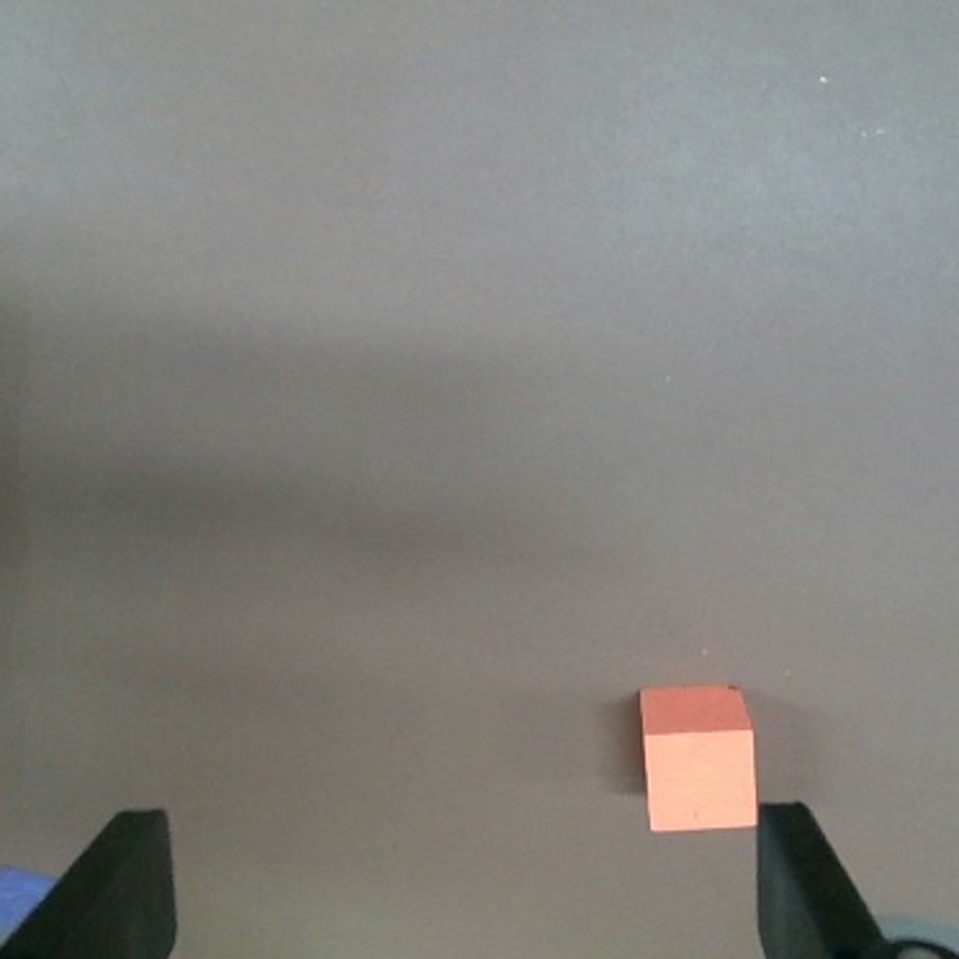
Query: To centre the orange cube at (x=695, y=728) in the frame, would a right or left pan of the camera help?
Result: right
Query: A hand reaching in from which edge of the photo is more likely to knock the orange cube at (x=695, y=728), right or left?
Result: right
